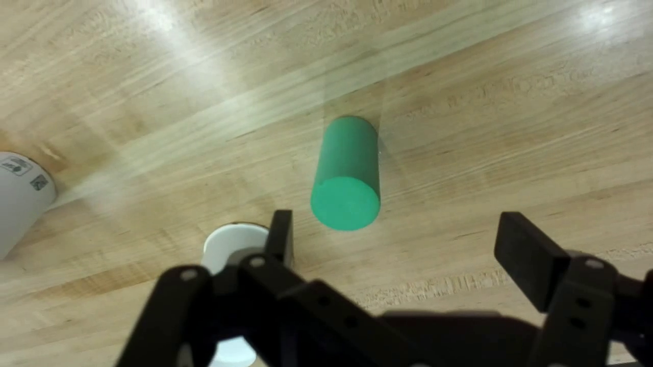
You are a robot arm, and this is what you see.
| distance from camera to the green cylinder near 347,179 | 19.0 cm |
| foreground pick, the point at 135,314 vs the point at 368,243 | The point at 368,243 |
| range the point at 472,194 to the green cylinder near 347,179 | 14.0 cm |
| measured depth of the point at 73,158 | 30.5 cm |
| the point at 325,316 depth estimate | 8.4 cm |
